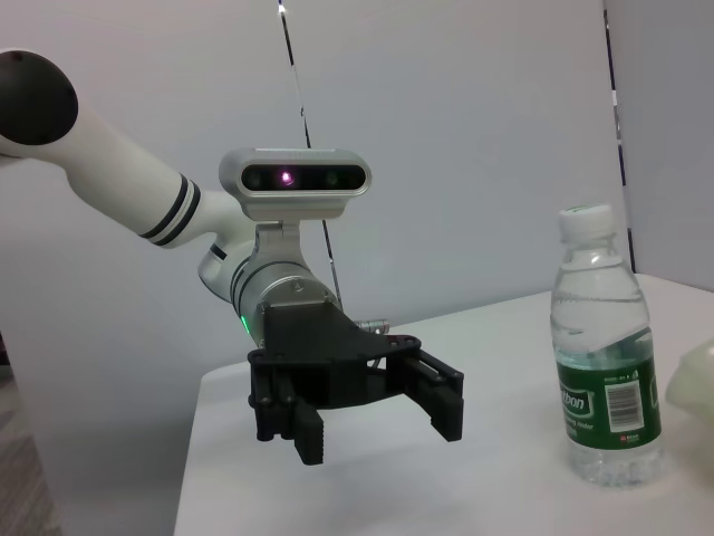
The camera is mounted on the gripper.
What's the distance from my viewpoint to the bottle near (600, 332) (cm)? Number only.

41.3

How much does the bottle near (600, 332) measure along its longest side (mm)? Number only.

179

